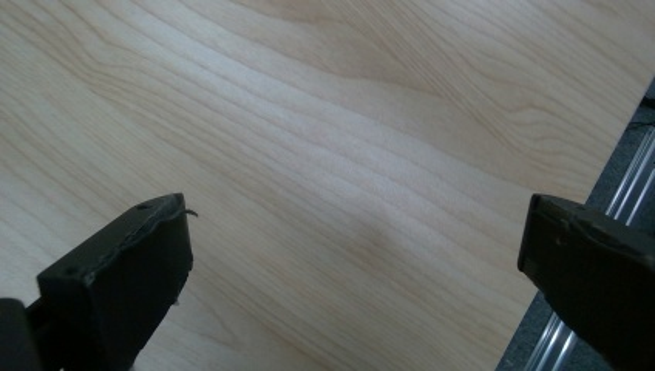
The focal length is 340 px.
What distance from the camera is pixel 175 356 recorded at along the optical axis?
0.12m

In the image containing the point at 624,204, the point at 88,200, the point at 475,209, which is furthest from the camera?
the point at 624,204

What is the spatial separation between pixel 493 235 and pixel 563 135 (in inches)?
2.39

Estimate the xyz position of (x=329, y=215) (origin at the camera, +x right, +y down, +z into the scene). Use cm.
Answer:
(0.1, 1.2, 13.7)

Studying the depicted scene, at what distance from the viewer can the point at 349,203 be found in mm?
139

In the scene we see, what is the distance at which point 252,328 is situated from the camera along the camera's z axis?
0.13 m

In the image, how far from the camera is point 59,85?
0.404 feet

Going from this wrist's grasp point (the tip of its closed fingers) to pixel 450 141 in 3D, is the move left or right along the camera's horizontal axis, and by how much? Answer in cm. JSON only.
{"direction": "right", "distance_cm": 4.6}

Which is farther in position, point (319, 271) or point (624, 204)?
point (624, 204)

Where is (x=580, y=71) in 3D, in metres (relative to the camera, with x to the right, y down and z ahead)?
(0.123, -0.055, 0.162)

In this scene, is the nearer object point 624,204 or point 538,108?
point 538,108

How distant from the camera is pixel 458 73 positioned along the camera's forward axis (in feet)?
0.50

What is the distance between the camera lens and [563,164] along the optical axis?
0.16 m

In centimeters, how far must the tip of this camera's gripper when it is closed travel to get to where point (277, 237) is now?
3.8

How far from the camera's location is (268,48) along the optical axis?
13.7cm

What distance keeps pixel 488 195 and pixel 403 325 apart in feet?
0.22

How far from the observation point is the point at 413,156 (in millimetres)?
145

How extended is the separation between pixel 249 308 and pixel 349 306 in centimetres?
4.0

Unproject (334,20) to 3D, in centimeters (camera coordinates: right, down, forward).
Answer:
(0.3, -7.0, 14.3)

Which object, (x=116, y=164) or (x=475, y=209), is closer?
(x=116, y=164)

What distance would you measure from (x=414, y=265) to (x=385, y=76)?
8.2 cm

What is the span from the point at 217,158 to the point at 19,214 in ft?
0.23

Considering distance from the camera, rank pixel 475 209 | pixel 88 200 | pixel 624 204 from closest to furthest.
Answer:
pixel 88 200, pixel 475 209, pixel 624 204

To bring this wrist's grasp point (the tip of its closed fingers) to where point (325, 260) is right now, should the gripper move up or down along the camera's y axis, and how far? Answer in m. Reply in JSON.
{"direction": "down", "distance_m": 0.024}

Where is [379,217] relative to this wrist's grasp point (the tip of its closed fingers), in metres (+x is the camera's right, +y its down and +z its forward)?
(0.013, 0.007, 0.028)

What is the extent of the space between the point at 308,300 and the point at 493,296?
3.22 inches

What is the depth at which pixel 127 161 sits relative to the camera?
0.12 meters
